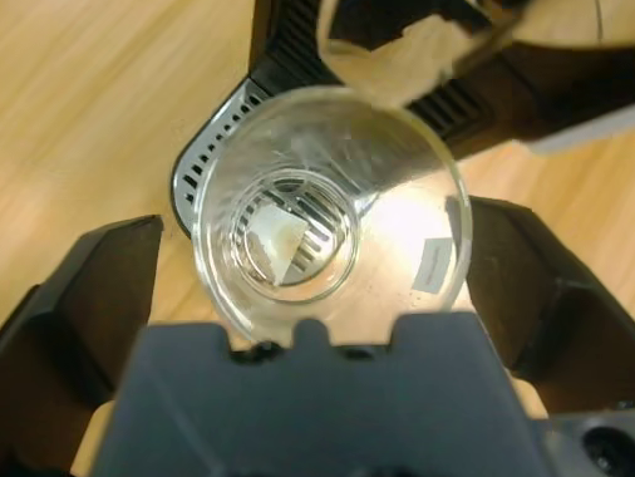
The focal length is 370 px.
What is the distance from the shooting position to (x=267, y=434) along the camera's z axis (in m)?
0.043

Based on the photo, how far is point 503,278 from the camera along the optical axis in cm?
9.2

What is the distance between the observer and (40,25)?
0.172 m

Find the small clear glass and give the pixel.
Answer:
(329, 214)

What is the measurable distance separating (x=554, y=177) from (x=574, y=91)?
0.621 ft

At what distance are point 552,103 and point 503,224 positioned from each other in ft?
0.093

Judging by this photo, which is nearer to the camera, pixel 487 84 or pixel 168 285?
pixel 487 84

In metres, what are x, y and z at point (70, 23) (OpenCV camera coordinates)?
(-0.120, -0.105, 0.175)

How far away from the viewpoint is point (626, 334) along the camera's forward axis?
65 millimetres

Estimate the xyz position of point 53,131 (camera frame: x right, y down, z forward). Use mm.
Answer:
(-126, -51, 172)

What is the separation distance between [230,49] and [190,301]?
0.133 metres

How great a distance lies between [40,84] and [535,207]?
280mm

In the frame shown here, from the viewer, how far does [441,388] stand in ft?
0.159

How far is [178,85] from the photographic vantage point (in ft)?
0.615

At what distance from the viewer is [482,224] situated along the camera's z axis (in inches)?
4.00

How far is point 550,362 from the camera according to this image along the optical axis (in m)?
0.082

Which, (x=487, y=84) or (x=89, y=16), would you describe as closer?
(x=487, y=84)

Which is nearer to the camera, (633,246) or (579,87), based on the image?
(579,87)
